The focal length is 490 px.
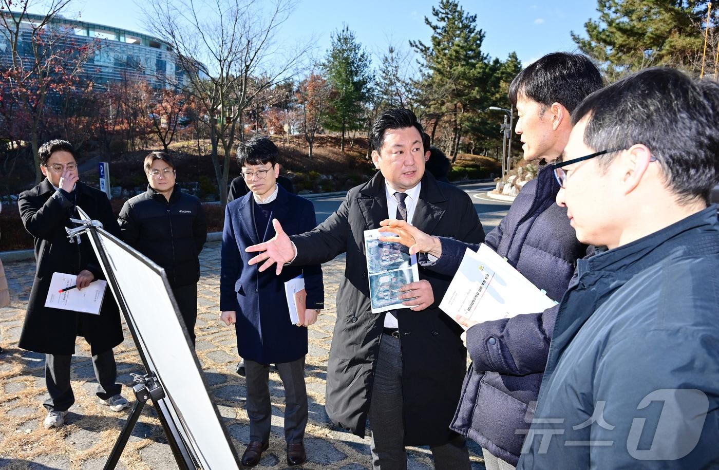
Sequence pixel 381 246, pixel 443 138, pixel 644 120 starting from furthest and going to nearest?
pixel 443 138 → pixel 381 246 → pixel 644 120

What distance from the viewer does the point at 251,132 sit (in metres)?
37.0

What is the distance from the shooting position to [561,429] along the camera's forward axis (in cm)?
100

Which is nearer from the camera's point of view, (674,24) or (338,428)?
(338,428)

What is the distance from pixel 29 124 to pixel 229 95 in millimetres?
9288

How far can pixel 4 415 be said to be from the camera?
3635 millimetres

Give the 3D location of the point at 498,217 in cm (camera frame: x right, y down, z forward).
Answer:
(462, -58, 1634)

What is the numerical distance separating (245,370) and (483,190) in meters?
30.3

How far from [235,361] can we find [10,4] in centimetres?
916

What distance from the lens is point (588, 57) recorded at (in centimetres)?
189

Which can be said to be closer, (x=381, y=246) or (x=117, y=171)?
(x=381, y=246)

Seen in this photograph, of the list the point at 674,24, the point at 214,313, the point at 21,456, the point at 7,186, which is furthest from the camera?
the point at 674,24

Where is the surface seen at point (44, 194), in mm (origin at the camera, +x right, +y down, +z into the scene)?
(-2332, -301, 3643)

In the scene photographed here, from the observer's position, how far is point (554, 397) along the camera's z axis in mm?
1019

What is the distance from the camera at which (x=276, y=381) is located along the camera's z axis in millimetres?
4336

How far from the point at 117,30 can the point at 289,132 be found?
50.8 meters

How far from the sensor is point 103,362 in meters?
3.72

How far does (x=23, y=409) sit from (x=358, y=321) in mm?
2992

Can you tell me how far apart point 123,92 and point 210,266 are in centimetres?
2451

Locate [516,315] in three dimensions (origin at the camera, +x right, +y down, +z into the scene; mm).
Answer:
(510, 261, 1599)

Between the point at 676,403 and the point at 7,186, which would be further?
the point at 7,186

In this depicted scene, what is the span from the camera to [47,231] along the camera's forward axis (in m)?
3.46

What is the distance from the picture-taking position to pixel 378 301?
7.51 ft
